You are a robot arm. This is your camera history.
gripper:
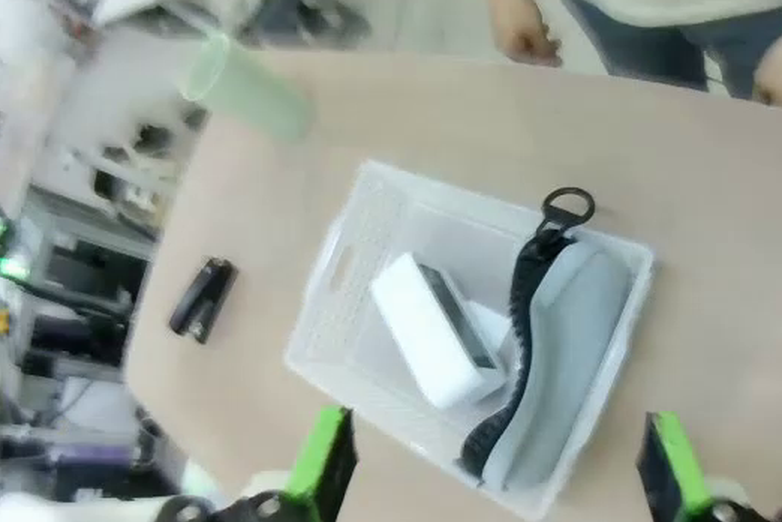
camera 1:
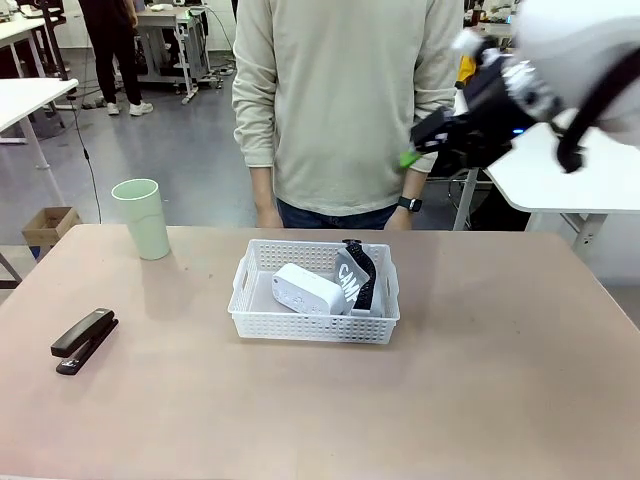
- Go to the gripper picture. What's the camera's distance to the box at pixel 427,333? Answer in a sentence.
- The box at pixel 427,333 has a depth from the camera of 434 millimeters.
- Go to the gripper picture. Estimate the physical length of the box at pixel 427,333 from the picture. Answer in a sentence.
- Measured end to end, the box at pixel 427,333 is approximately 138 millimeters.
